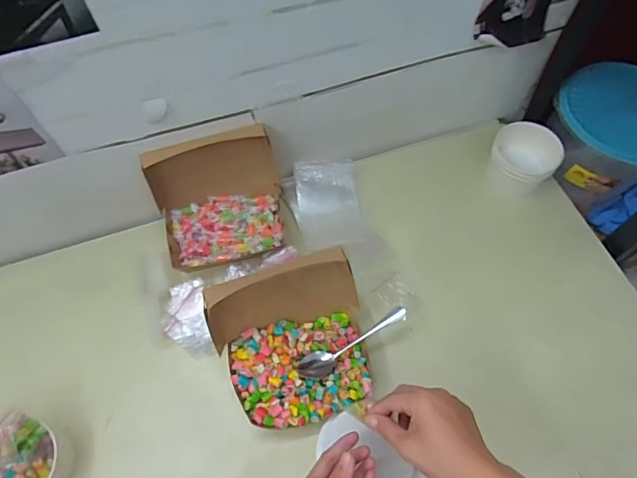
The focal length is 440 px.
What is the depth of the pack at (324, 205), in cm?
74.2
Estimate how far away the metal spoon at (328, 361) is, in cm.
60.2
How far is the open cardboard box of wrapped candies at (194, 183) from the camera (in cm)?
66.9
